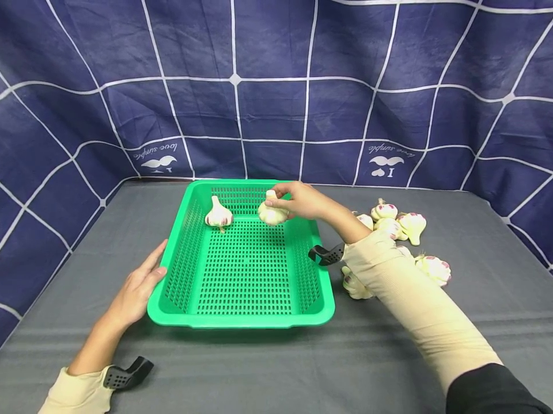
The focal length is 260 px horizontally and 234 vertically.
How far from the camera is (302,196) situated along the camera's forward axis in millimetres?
438

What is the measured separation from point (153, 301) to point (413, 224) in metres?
0.55

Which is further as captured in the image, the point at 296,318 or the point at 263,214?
the point at 263,214

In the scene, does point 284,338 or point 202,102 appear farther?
point 202,102

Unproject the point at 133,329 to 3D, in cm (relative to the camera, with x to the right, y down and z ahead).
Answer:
(-24.3, 23.3, 43.8)

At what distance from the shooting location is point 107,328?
0.35 metres

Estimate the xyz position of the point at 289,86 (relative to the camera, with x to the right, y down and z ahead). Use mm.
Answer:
(28, -280, 554)

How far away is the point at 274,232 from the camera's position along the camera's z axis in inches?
24.27

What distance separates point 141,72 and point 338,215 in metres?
0.50

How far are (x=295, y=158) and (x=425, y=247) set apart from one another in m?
0.38

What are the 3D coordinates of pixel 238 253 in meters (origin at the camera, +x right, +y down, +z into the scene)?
(-0.083, 0.112, 0.563)

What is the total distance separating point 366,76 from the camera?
54.2 cm

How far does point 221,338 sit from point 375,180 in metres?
0.59

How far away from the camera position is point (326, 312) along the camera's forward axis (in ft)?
1.24

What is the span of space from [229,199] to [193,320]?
13.09 inches

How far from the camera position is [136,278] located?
0.39 meters

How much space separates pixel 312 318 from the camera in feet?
1.21

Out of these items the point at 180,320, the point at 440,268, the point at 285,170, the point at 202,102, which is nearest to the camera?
the point at 180,320

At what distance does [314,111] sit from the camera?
0.60m

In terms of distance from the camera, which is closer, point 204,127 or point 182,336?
point 182,336

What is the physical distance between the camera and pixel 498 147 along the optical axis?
63.7cm

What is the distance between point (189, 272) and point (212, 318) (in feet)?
0.53

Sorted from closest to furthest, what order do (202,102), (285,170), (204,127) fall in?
1. (202,102)
2. (204,127)
3. (285,170)
